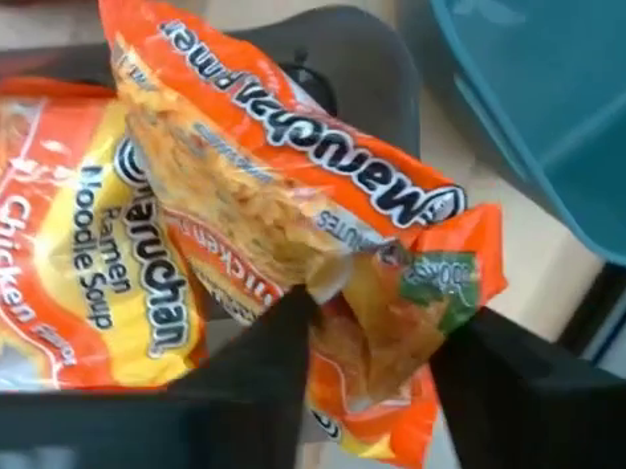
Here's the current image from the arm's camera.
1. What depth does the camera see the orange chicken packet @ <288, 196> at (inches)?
3.3 inches
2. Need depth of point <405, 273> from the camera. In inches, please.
2.9 inches
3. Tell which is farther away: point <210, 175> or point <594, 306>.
point <594, 306>
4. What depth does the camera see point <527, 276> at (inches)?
9.2 inches
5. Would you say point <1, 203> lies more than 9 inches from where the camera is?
nope
